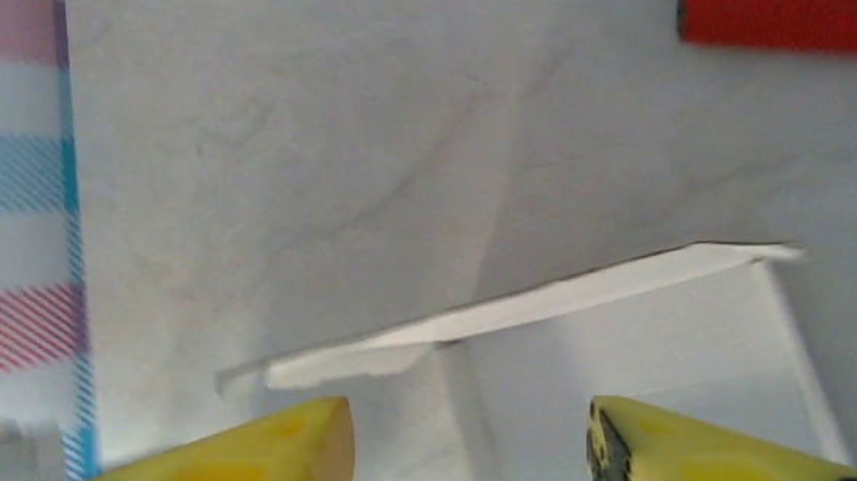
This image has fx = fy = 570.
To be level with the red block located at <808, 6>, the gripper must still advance 19.8 centimetres.
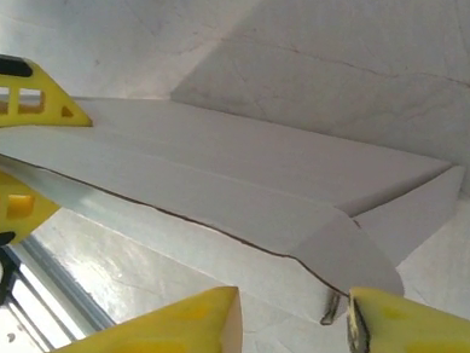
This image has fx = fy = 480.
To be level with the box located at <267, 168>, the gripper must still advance 6.9 centimetres.
